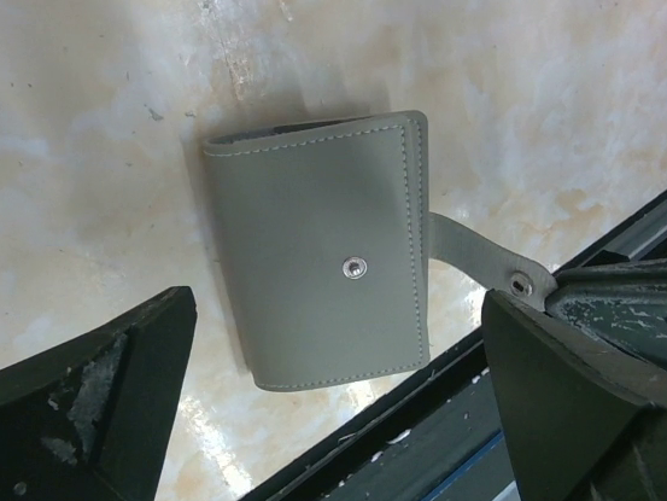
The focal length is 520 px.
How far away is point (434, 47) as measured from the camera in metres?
0.217

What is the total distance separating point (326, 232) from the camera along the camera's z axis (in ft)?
0.593

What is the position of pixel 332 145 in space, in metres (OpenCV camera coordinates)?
(0.000, -0.034, 0.167)

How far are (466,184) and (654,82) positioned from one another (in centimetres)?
15.7

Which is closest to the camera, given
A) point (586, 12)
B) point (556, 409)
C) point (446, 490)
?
point (556, 409)

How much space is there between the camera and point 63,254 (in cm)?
16.9

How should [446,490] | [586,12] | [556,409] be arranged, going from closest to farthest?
[556,409]
[586,12]
[446,490]

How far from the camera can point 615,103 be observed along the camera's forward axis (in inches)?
11.68

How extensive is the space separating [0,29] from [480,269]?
0.171 meters

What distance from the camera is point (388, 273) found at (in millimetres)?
190

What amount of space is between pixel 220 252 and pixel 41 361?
109mm

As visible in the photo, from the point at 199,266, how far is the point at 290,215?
44mm

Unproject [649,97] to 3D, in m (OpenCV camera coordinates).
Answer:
(0.192, -0.093, 0.312)

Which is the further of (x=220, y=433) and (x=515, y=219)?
(x=515, y=219)

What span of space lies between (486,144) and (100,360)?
0.210 meters

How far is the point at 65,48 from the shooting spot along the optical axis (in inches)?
5.87

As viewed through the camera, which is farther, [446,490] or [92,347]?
[446,490]

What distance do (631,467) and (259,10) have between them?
0.541 feet

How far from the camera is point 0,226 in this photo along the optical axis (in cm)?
15.7

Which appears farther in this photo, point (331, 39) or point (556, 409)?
point (331, 39)

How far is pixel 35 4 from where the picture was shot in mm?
142

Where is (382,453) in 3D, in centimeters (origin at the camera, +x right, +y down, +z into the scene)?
(2.8, 11.3, 29.4)

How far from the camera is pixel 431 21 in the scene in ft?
0.693
